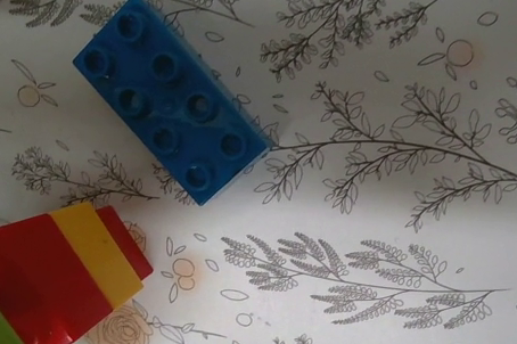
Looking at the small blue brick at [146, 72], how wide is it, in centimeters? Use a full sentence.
To fit around the small blue brick at [146, 72], the fingers should spread 3.3 cm.
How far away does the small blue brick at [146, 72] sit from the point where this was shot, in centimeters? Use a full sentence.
The estimated depth of the small blue brick at [146, 72] from the camera is 14.3 cm.
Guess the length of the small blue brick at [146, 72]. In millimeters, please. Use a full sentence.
The longest side of the small blue brick at [146, 72] is approximately 63 mm.
